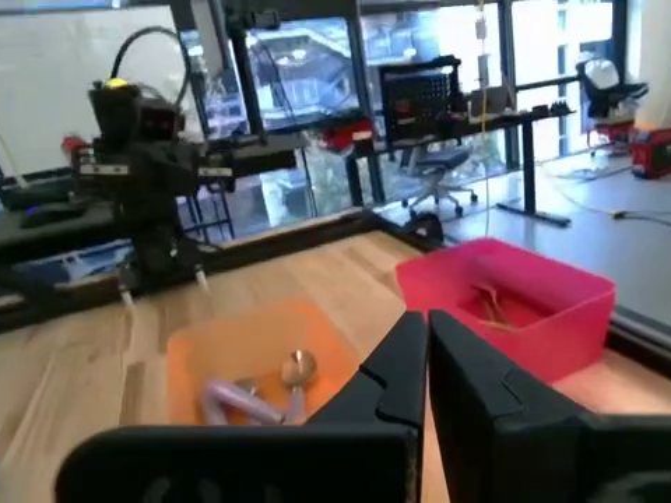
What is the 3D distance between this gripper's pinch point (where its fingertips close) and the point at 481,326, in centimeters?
24.6

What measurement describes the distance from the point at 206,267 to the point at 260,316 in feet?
1.116

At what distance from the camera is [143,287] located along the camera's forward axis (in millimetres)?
714

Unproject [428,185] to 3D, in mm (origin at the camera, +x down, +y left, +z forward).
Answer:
(-557, -784, 3755)

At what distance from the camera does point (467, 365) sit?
0.073m

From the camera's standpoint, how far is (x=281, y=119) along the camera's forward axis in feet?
11.400

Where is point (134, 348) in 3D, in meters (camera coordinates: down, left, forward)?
(0.114, 0.233, 0.555)

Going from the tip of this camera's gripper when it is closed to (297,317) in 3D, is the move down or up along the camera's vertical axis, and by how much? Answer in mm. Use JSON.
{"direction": "down", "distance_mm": 46}

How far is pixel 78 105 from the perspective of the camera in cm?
285.4

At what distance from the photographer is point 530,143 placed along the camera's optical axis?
3136 mm

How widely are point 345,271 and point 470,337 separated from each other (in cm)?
57.8

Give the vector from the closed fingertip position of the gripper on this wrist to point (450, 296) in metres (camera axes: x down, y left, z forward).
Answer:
(0.033, -0.109, 0.396)

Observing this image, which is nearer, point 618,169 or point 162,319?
point 162,319

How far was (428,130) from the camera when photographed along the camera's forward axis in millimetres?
2446

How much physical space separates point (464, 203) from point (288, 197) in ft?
4.898

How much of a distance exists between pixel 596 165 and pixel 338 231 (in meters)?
4.301

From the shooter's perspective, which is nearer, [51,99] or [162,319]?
[162,319]

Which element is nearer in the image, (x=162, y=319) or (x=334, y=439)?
(x=334, y=439)

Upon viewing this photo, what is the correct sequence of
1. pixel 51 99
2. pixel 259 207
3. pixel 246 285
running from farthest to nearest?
pixel 259 207
pixel 51 99
pixel 246 285

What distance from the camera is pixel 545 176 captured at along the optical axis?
4.125 meters

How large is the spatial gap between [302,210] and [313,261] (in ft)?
10.075

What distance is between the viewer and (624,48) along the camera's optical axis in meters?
4.431

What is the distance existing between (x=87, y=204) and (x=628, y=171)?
14.370 feet

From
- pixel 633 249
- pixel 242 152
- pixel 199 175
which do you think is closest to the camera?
pixel 199 175

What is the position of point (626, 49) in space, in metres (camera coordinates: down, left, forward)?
(-2.104, -3.024, 4.400)

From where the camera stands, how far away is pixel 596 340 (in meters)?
0.353

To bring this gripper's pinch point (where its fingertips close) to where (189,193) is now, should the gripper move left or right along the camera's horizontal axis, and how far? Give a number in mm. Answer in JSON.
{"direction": "left", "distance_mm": 182}
